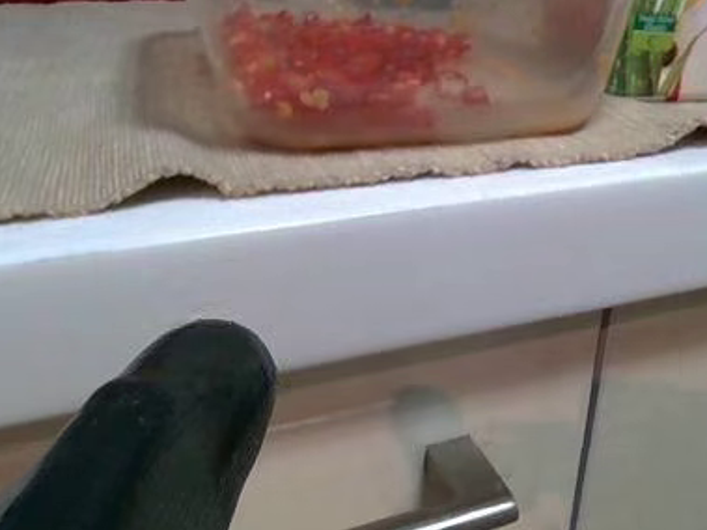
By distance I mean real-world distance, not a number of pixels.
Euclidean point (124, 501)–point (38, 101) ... 21.2cm
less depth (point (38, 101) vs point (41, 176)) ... point (41, 176)
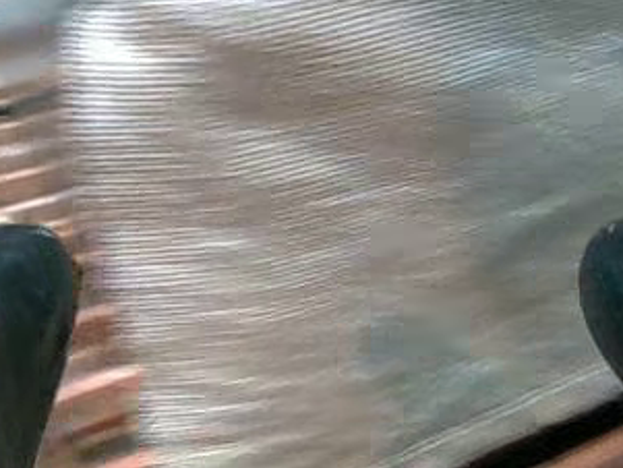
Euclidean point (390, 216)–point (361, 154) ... 2.2cm
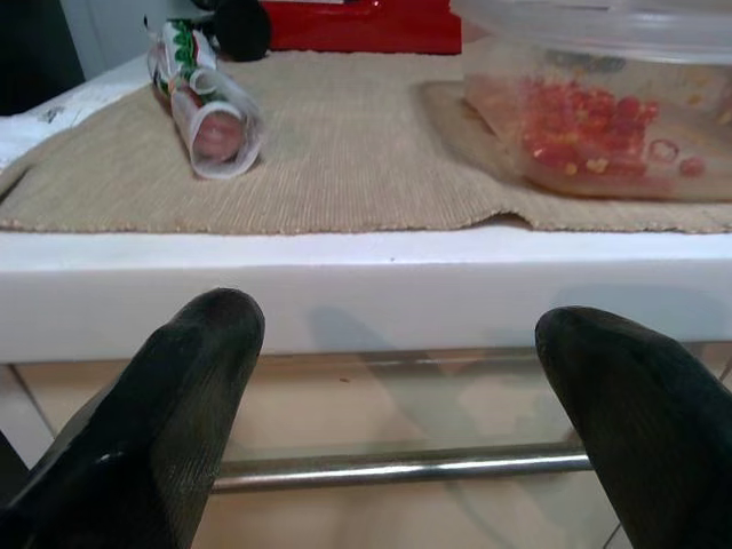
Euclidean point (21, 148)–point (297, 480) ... 18.9cm
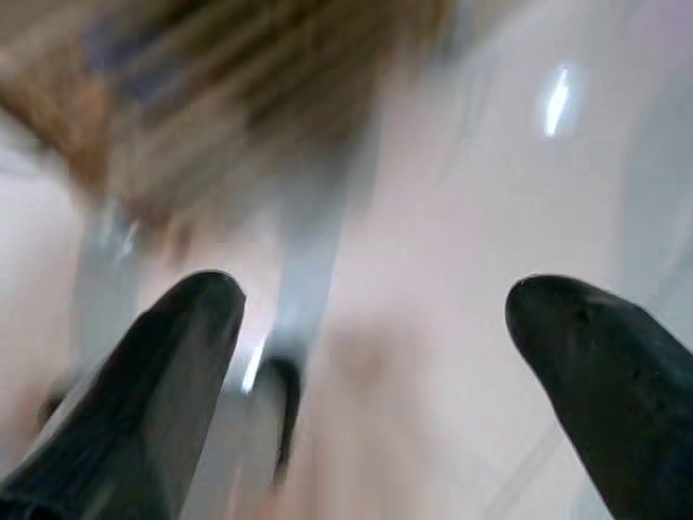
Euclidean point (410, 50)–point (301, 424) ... 65.5cm
